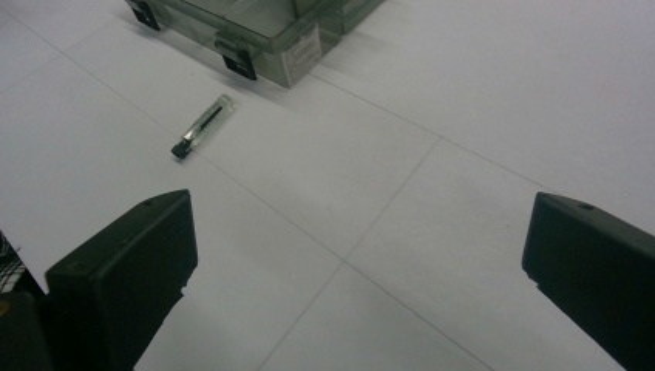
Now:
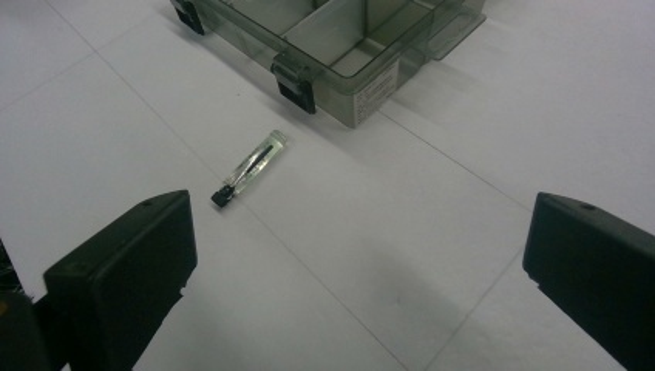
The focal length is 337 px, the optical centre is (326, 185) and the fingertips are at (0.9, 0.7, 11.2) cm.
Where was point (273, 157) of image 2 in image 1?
[224, 116]
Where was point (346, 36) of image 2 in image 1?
[279, 17]
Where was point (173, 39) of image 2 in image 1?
[133, 37]
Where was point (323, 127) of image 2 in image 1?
[264, 90]
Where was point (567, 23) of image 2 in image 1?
out of view
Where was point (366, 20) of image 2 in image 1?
[295, 4]
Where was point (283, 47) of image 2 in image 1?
[223, 24]
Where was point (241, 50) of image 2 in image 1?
[193, 39]
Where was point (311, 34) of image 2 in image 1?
[246, 14]
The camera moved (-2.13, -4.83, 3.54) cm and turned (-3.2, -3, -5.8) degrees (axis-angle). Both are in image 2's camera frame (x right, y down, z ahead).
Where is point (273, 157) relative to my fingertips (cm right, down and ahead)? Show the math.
In image 1: (224, 116)
Lens distortion: small
Without the rotation = (224, 116) rotated by (3.2, 3, 5.8) degrees = (250, 88)
Disparity in y = 88 − 157 = -69 px
Pixels from centre = 88 − 185 = -97 px
Depth = (focal length × move down − pixels from centre × move ahead) ÷ disparity = (337 × (-4.83) − (-97) × 3.54) ÷ (-69) = (-1627.71 − (-343.38)) ÷ (-69) = -1284.33 ÷ (-69) = 18.6 cm
Right of the camera = (x − centre x) × depth ÷ focal length = (273 − 326) × 18.6 ÷ 337 = -2.9 cm
Down from the camera = (y − centre y) × depth ÷ focal length = (157 − 185) × 18.6 ÷ 337 = -1.5 cm
From the fingertips = (right, down, depth) − fingertips = (-2.9, -1.5, 18.6) − (0.9, 0.7, 11.2) = (-3.8, -2.2, 7.4) cm
Between the fingers? no
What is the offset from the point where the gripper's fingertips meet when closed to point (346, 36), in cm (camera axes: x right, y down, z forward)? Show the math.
In image 1: (279, 17)
Lens distortion: small
Without the rotation = (279, 17) rotated by (3.2, 3, 5.8) degrees = (314, -9)
Disparity in y = -9 − 36 = -45 px
Pixels from centre = -9 − 185 = -194 px
Depth = (focal length × move down − pixels from centre × move ahead) ÷ disparity = (337 × (-4.83) − (-194) × 3.54) ÷ (-45) = (-1627.71 − (-686.76)) ÷ (-45) = -940.95 ÷ (-45) = 20.9 cm
Right of the camera = (x − centre x) × depth ÷ focal length = (346 − 326) × 20.9 ÷ 337 = 1.2 cm
Down from the camera = (y − centre y) × depth ÷ focal length = (36 − 185) × 20.9 ÷ 337 = -9.2 cm
From the fingertips = (right, down, depth) − fingertips = (1.2, -9.2, 20.9) − (0.9, 0.7, 11.2) = (0.3, -9.9, 9.7) cm
Between the fingers? no
